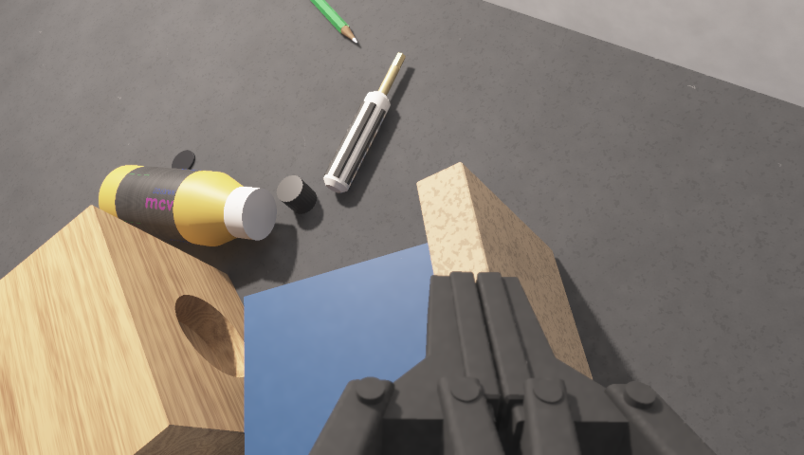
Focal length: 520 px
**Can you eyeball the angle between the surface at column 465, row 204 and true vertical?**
79°

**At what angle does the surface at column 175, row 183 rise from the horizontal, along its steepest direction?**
13°

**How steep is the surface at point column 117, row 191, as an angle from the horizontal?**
11°

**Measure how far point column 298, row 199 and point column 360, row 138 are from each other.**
0.051m

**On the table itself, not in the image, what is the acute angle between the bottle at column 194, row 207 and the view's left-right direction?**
15°

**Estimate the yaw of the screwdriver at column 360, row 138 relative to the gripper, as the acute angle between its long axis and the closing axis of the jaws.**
65°

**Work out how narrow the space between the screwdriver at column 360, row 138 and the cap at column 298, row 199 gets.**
0.011m

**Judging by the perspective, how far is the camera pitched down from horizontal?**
58°

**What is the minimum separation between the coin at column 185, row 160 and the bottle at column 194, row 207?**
0.015m

